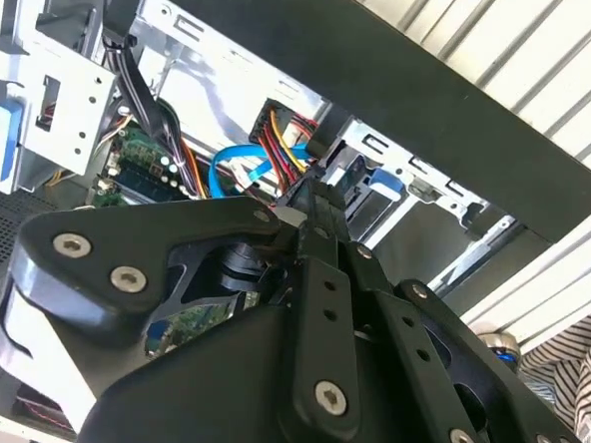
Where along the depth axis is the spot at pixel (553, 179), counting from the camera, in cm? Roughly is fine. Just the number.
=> 18
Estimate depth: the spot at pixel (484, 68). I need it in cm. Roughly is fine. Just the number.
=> 32
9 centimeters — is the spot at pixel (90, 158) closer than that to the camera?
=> no
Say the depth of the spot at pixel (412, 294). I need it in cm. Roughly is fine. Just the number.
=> 12
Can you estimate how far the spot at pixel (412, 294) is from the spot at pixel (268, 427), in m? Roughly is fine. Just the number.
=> 0.07
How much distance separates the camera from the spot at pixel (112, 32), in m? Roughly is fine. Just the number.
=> 0.16
